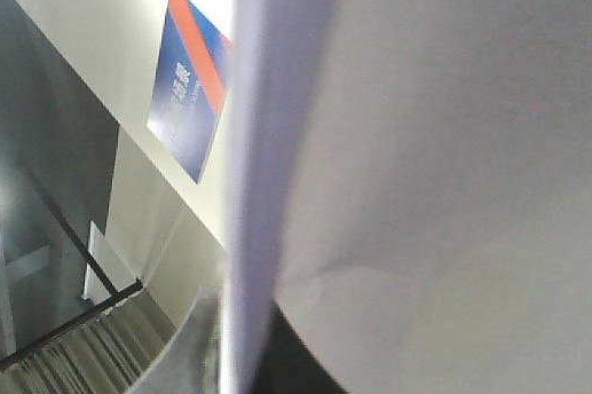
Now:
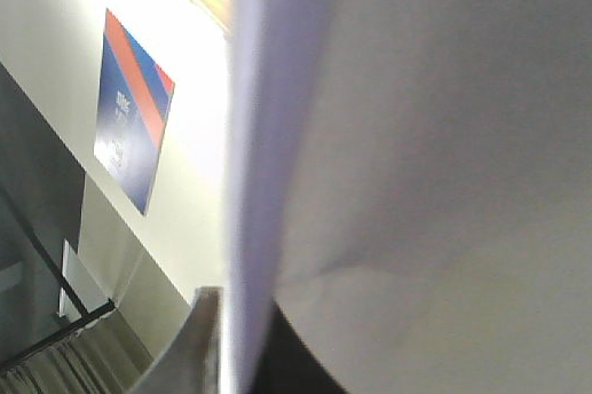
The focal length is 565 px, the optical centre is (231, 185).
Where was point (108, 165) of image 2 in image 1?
[161, 136]
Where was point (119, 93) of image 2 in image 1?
[179, 64]
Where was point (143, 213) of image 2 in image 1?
[197, 180]
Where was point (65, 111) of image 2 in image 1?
[119, 86]
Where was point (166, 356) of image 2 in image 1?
on the gripper
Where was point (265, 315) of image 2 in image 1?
on the gripper
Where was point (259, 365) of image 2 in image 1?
on the gripper
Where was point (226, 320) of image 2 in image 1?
on the gripper
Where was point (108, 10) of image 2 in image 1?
out of view
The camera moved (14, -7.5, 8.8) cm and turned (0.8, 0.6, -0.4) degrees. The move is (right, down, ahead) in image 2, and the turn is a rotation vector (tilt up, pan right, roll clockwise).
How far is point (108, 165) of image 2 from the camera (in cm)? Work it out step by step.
Match in image 1: (161, 136)
Lens distortion: small
Corrected for the turn = (161, 136) rotated by (-0.8, -0.6, 0.4) degrees = (155, 143)
Parallax in x = 155 - 108 = 47 px
Pixels from centre = 155 - 231 = -76 px
Depth = (focal length · move right - pixels from centre · move ahead) / parallax = (565 · 14 - (-76) · 8.8) / 47 = (7910 - (-668.8)) / 47 = 8578.8 / 47 = 182.5 cm
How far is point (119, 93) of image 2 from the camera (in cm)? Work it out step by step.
Match in image 1: (179, 64)
Lens distortion: small
Corrected for the turn = (179, 64) rotated by (-0.8, -0.6, 0.4) degrees = (174, 72)
Parallax in x = 174 - 119 = 55 px
Pixels from centre = 174 - 231 = -57 px
Depth = (focal length · move right - pixels from centre · move ahead) / parallax = (565 · 14 - (-57) · 8.8) / 55 = (7910 - (-501.6)) / 55 = 8411.6 / 55 = 152.9 cm
